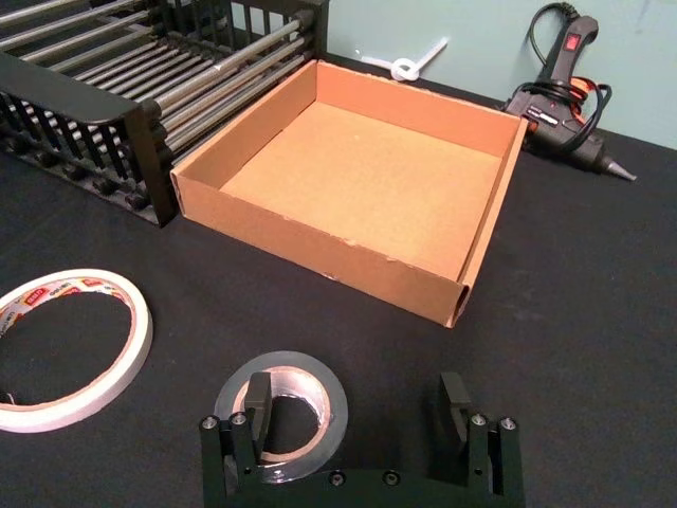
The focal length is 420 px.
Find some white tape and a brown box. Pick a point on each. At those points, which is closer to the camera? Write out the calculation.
White tape: at (53, 415), depth ≈ 19.2 cm
Brown box: at (365, 179), depth ≈ 33.7 cm
Depths: 19.2 < 33.7
Closer to the camera: white tape
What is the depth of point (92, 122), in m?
0.216
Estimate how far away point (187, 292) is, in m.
0.254
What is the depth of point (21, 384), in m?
0.210
